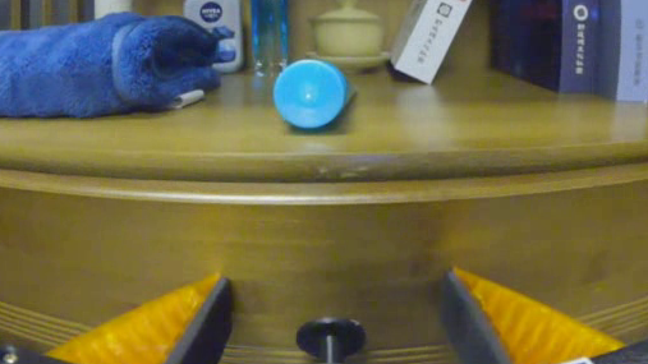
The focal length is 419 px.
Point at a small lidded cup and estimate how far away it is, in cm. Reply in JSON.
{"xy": [346, 28], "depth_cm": 37.8}
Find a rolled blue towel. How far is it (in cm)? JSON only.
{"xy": [83, 65], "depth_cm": 19.5}
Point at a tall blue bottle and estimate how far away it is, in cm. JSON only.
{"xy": [268, 9], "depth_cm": 39.1}
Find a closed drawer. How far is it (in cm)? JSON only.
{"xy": [326, 256], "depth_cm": 14.0}
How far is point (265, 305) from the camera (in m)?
0.143
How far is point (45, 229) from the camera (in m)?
0.137
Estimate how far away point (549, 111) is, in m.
0.221
